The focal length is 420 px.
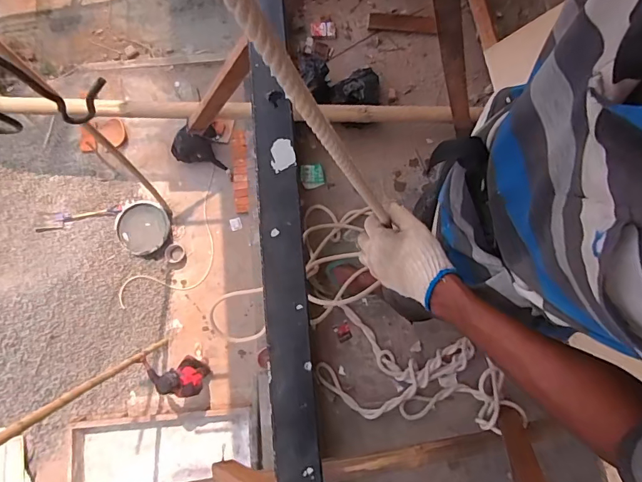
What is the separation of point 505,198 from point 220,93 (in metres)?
0.965

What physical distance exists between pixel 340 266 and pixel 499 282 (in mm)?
929

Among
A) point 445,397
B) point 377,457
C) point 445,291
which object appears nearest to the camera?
point 445,291

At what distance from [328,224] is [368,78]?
530 millimetres

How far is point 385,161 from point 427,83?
35.7 cm

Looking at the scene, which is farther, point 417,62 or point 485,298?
point 417,62

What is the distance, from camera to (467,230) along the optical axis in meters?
0.518

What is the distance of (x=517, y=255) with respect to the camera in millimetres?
432

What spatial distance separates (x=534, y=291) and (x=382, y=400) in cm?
106.7

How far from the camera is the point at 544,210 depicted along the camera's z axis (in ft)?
1.205

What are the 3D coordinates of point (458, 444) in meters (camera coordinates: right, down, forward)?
(0.380, 0.564, 1.206)

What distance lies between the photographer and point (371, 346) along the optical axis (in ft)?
4.677

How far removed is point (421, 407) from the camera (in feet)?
4.551

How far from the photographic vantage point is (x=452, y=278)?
0.500 m

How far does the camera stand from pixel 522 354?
1.429 feet

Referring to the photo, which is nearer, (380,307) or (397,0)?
(380,307)

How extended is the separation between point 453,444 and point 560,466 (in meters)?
0.511

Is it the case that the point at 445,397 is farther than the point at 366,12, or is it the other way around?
the point at 366,12

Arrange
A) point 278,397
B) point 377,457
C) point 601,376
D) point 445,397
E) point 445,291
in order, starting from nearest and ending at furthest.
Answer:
point 601,376 → point 445,291 → point 278,397 → point 377,457 → point 445,397

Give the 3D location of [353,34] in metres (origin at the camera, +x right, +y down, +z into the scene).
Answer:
(0.126, -0.808, 1.604)

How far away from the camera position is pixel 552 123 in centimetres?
33.5

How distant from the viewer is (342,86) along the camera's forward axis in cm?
149.5

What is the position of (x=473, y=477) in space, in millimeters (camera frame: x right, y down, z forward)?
(480, 746, 1377)
